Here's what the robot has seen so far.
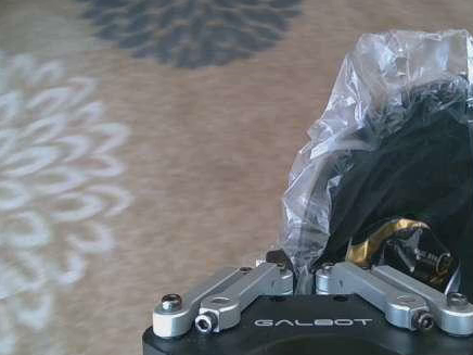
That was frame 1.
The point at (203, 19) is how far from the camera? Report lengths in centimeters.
The depth is 67.1 cm.
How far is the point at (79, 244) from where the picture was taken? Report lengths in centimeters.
Close to 50.8 cm.
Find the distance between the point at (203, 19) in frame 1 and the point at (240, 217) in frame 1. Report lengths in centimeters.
Around 33.8 cm.
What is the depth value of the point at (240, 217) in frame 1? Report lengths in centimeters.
The point at (240, 217) in frame 1 sits about 52.4 cm away.
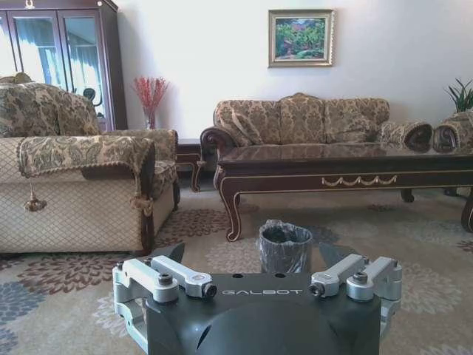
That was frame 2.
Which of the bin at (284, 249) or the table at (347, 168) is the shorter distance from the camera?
It's the bin.
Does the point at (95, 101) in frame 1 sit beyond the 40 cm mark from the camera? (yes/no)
yes
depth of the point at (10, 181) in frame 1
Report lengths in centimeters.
The depth is 54.2 cm.
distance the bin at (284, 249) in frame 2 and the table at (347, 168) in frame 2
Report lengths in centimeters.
Close to 81.7 cm.
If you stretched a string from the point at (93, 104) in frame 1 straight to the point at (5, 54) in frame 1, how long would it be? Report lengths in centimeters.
The distance is about 15.9 cm.
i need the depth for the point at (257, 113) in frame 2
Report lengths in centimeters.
333.8 cm or so.
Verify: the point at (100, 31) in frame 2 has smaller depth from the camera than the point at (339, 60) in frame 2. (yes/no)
yes
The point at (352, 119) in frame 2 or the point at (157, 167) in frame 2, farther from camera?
The point at (352, 119) in frame 2 lies farther out.
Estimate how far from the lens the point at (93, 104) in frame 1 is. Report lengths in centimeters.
That's 59.4 cm.
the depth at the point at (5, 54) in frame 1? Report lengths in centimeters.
63.0 cm.
